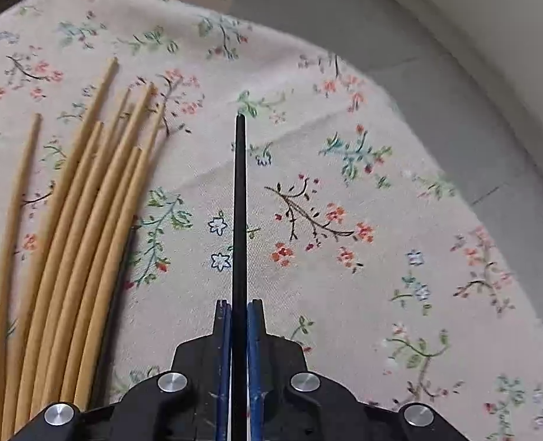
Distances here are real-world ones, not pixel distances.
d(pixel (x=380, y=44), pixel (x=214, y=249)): 63.5 cm
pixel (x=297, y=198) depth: 18.5 cm
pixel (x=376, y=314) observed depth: 16.7 cm
